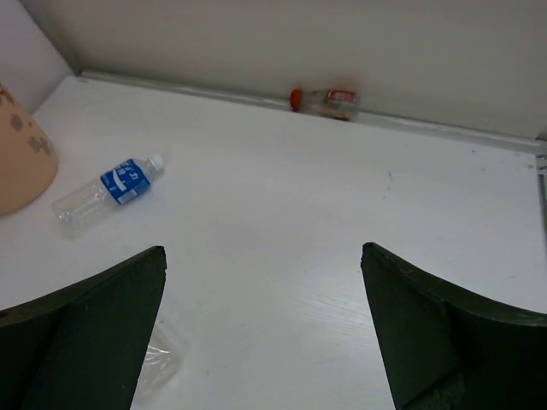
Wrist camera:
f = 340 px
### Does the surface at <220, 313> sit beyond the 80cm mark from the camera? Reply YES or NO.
NO

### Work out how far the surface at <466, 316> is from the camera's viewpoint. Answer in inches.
The depth is 2.7in.

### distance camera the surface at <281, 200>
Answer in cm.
It's roughly 62.5cm from the lens.

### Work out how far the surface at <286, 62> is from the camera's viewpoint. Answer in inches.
About 27.9in.

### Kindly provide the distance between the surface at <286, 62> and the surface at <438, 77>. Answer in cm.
Straight line: 30.0cm.

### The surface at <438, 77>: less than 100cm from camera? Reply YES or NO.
YES

